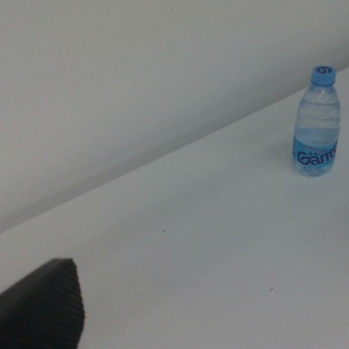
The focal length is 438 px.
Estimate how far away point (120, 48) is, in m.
0.596
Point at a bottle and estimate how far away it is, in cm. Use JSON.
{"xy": [317, 126], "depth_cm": 59.5}
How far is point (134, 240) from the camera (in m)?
0.568
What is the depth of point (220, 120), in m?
0.793
